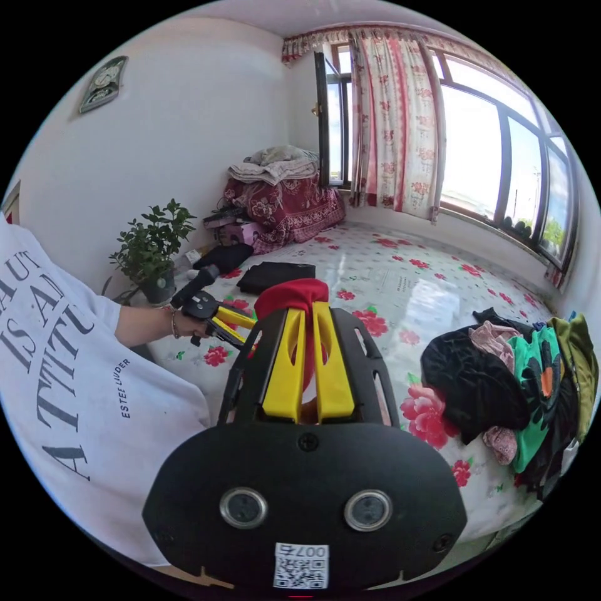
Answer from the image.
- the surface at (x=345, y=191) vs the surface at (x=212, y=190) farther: surface at (x=345, y=191)
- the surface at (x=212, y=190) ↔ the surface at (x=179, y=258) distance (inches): 22.0
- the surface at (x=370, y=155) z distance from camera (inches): 45.3
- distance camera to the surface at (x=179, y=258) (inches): 41.0
